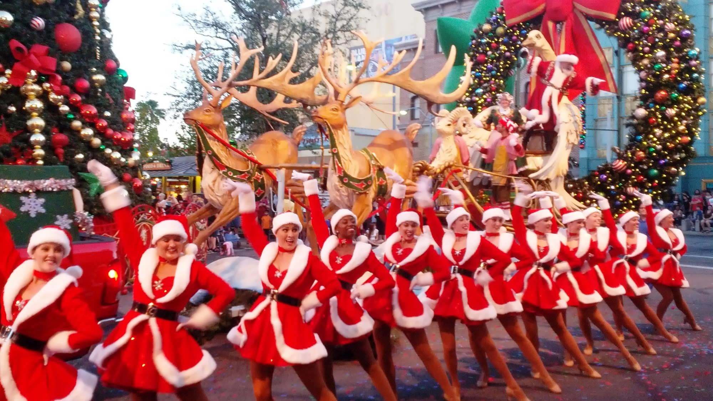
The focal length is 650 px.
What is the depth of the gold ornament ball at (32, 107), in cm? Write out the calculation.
Endpoints: (23, 107), (44, 107)
Physical size ≈ 29.4 cm
Size in the image = 44 − 23 = 21 px
Distance from the camera = focal length × physical size ÷ size in the image = 650 × 29.4 ÷ 21 = 910.0 cm
